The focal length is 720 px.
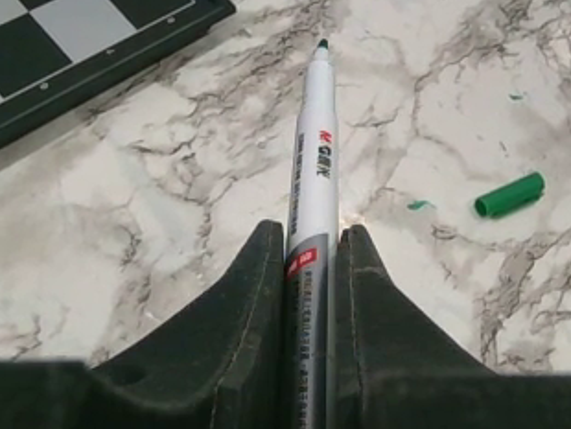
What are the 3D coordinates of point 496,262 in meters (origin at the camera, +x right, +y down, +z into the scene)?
(0.108, 0.024, 0.365)

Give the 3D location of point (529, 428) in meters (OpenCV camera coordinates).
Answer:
(0.011, 0.010, 0.033)

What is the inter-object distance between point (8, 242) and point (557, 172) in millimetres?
285

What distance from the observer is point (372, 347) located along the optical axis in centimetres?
8.6

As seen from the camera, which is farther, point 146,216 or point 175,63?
point 175,63

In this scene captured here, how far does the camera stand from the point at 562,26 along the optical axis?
0.450 metres

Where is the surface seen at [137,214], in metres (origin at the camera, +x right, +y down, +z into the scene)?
(-0.067, -0.001, 0.336)

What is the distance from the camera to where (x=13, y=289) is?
0.311 metres

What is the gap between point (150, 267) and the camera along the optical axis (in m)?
0.327

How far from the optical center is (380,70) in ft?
1.318

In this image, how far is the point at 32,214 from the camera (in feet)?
1.070

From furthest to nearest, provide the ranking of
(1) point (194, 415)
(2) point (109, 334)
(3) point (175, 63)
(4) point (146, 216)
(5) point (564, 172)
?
1. (5) point (564, 172)
2. (3) point (175, 63)
3. (4) point (146, 216)
4. (2) point (109, 334)
5. (1) point (194, 415)

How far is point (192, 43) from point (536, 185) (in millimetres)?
198

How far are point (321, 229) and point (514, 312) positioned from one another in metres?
0.251

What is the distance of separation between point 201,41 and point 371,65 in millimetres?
95

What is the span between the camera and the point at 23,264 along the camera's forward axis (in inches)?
12.44

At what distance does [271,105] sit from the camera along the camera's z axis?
14.79 inches

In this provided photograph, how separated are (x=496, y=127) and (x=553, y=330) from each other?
0.386 ft

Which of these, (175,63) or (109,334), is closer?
(109,334)

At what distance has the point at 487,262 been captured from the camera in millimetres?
364

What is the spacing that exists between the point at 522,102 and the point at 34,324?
287 millimetres

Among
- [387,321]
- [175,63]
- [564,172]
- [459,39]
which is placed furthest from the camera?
[459,39]

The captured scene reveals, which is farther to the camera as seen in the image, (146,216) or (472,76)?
(472,76)
